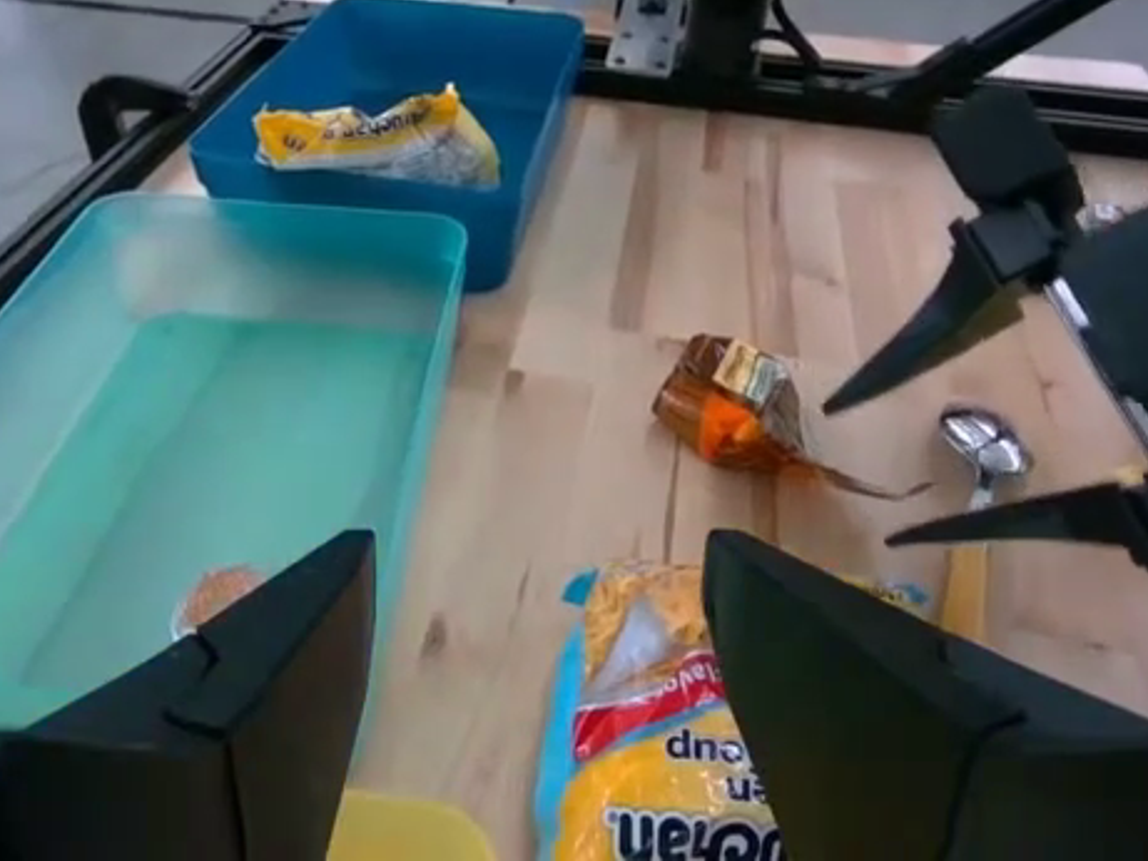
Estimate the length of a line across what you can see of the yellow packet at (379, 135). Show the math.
True size ≈ 12.1 cm
Edge pixels: (257, 135), (486, 135)
Size in pixels = 486 - 257 = 229 px
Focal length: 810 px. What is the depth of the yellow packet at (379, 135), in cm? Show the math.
Distance = focal length × true size / size in pixels = 810 × 12.1 / 229 = 42.8 cm
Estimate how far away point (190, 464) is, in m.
0.363
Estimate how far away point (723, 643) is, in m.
0.099
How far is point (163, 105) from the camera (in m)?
0.560
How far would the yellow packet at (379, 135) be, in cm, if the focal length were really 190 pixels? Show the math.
Distance = focal length × true size / size in pixels = 190 × 12.1 / 229 = 10.0 cm
